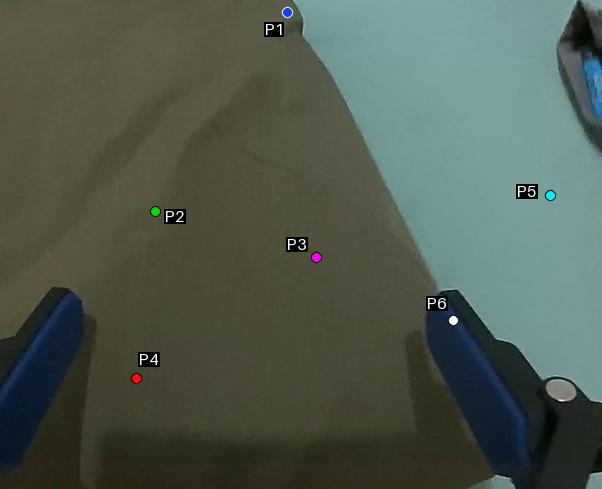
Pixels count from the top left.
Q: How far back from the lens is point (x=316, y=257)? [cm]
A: I'd estimate 15.0 cm.
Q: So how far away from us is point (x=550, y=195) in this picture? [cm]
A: Depth: 22.6 cm.
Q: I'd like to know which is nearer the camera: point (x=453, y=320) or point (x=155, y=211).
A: Point (x=453, y=320) is closest.
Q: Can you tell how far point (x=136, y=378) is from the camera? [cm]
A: 12.1 cm or so.
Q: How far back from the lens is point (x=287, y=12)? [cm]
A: The camera is 21.9 cm from point (x=287, y=12).
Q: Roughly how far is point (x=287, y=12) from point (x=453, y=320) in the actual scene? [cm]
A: Approximately 18.9 cm.
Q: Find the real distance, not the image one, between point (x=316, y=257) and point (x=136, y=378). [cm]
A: Roughly 6.9 cm in a straight line.
